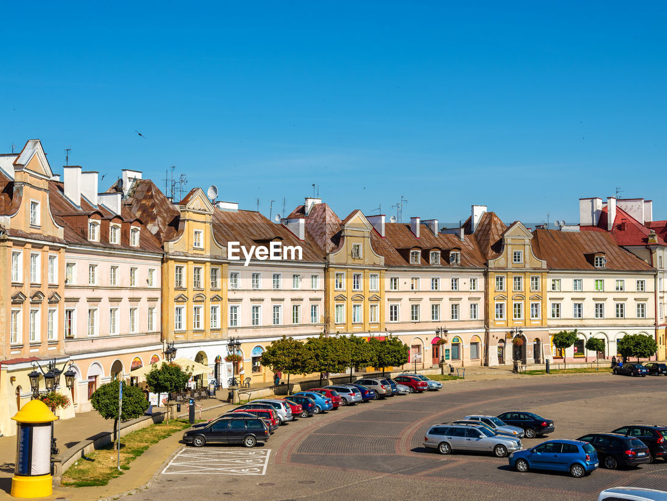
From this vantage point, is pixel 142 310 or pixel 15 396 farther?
pixel 142 310

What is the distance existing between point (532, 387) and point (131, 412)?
147 ft

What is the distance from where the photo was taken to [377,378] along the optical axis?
73659mm

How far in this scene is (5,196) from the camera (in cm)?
5046

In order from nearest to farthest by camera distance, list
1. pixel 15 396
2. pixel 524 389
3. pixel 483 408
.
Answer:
pixel 15 396
pixel 483 408
pixel 524 389

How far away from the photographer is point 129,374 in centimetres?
6309

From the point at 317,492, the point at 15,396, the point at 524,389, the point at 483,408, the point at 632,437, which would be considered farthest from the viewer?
the point at 524,389

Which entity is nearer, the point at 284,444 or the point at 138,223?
the point at 284,444

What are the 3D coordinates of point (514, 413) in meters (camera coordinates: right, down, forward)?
(10.95, 9.84, 51.31)

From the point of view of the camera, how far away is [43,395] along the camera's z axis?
143 feet

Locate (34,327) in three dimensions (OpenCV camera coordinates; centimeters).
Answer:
(-1854, 475, 5219)

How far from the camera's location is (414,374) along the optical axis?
7806 cm

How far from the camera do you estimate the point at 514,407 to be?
2492 inches

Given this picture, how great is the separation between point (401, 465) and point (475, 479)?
4.68 metres

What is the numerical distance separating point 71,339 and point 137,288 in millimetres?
9544

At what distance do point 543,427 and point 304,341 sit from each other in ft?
108

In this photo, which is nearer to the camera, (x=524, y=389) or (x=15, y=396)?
(x=15, y=396)

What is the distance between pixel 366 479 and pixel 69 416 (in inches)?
989

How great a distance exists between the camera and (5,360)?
159 ft

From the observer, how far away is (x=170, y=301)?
69.7m

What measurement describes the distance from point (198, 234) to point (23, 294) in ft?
80.0

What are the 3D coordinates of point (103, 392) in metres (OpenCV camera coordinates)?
(-11.93, 7.39, 43.75)

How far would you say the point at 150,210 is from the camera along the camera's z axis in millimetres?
73870
